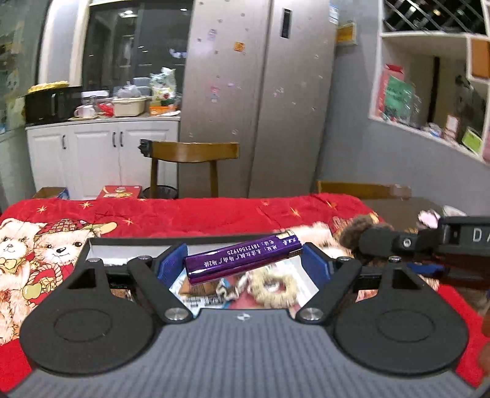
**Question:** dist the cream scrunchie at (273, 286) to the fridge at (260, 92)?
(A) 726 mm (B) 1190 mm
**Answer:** (B)

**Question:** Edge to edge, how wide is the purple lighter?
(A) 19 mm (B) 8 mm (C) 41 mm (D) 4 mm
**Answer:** (A)

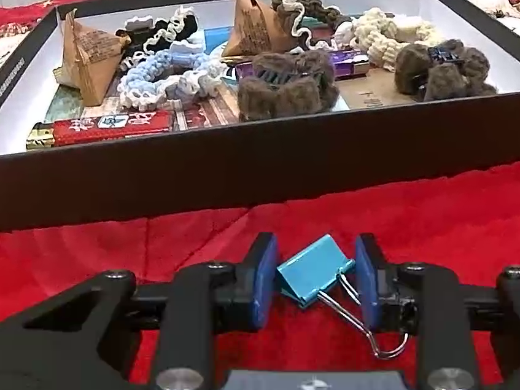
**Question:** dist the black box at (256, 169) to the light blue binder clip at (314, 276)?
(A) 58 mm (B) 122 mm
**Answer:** (A)

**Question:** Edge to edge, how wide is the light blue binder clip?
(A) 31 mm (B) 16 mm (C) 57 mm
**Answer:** (B)

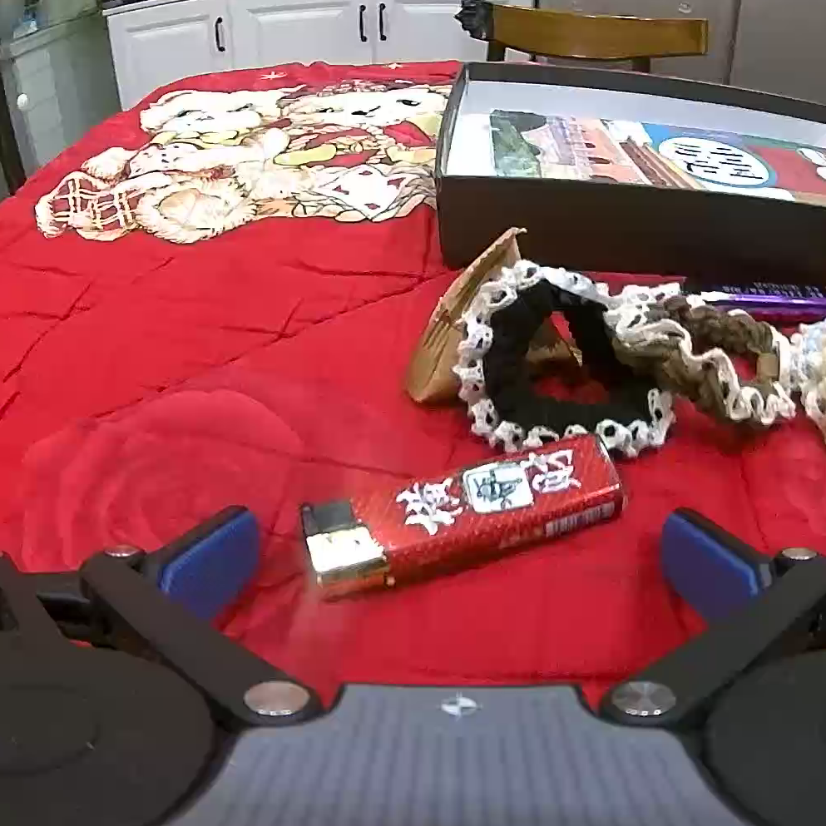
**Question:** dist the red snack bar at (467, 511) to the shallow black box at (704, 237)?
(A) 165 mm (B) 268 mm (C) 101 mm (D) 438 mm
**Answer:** (A)

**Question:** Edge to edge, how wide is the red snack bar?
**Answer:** 22 mm

